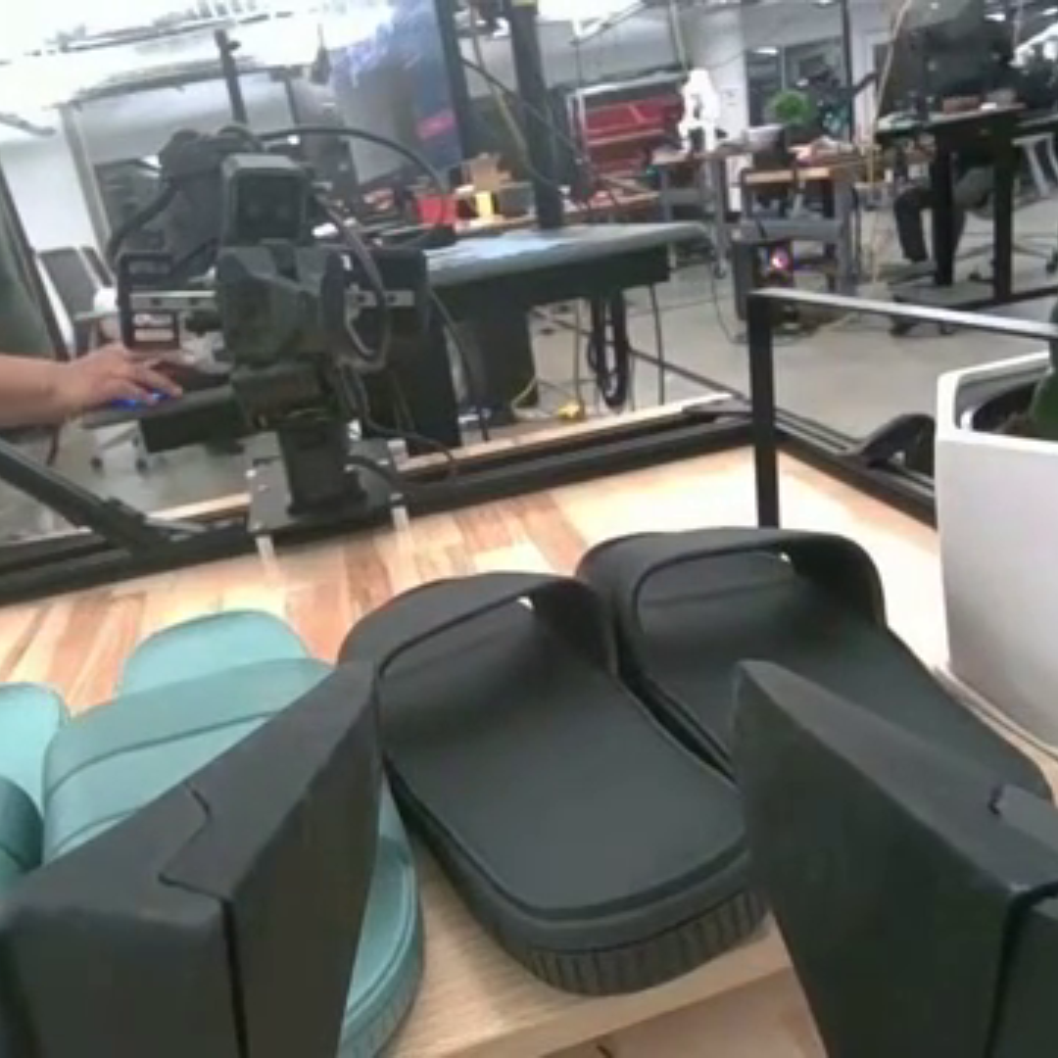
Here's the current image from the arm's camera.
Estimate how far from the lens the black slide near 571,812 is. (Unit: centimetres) Looks like 24.9 centimetres.
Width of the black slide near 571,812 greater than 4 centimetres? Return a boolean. true
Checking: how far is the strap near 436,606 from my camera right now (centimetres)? Looks like 34.3 centimetres.
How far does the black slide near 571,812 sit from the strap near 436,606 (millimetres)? About 112 millimetres, straight-line.
